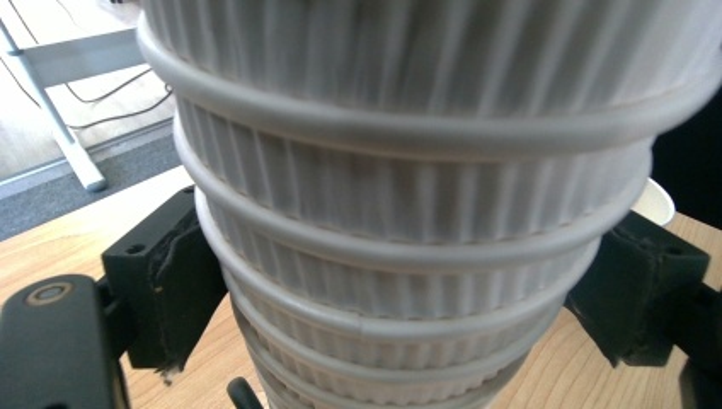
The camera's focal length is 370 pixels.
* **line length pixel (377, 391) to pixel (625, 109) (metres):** 0.061
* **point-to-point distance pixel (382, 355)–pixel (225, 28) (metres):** 0.054
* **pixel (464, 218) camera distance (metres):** 0.048
